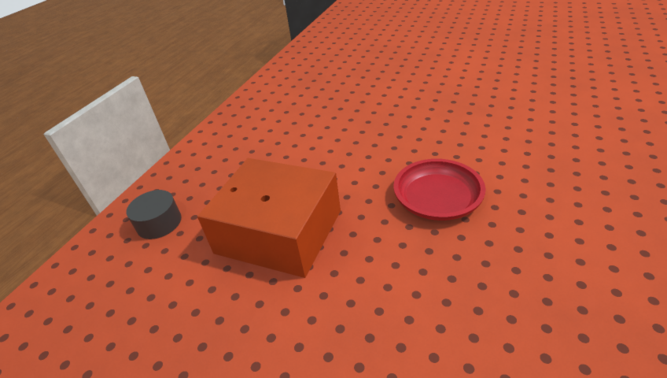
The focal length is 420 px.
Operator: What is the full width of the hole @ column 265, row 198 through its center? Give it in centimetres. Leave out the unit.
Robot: 0.6
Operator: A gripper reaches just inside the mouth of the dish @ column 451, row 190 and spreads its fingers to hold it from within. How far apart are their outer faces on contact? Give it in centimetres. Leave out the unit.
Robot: 5.3
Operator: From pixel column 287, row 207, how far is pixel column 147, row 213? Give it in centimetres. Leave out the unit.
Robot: 10.2
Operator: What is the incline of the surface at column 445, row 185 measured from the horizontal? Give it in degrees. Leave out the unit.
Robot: 0
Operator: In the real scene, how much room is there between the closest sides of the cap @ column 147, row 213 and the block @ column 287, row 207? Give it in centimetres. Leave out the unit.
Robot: 3.9
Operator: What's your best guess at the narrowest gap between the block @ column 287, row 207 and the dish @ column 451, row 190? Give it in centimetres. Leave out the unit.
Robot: 3.7
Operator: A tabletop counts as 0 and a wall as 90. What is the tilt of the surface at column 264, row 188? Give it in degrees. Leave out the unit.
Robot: 0
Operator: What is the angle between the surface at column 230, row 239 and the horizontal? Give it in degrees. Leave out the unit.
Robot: 90
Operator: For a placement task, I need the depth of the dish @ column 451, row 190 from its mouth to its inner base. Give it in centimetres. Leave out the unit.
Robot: 0.8
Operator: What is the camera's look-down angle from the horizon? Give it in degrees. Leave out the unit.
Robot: 40
